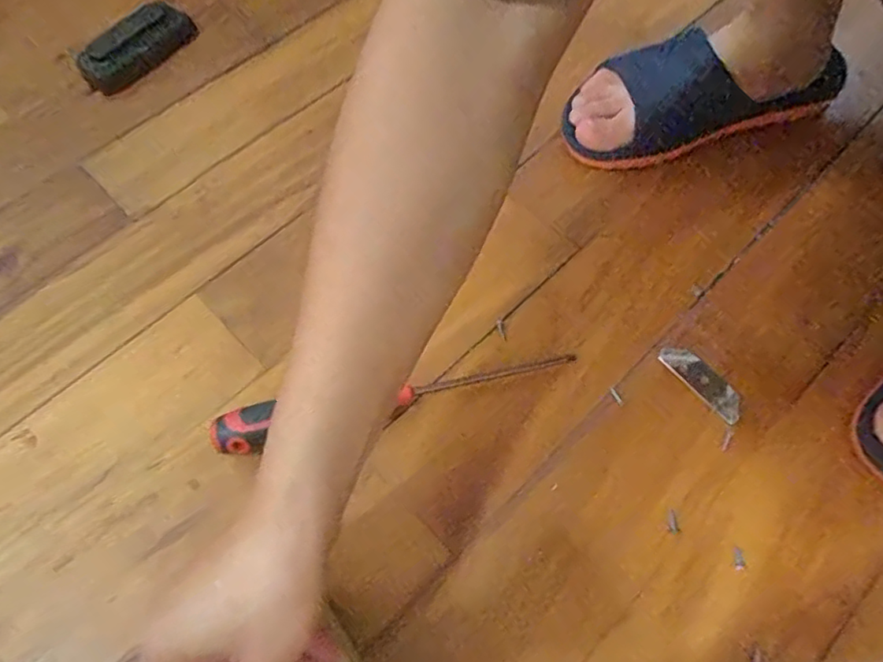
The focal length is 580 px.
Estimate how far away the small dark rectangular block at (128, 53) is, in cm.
53.7
